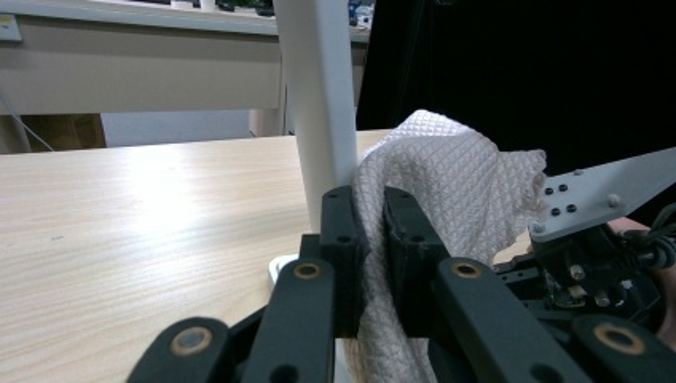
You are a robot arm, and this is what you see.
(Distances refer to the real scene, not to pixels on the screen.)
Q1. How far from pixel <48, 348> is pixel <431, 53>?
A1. Approximately 1.59 metres

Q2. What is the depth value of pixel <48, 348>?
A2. Approximately 0.23 metres

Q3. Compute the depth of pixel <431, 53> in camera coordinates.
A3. Approximately 1.52 metres

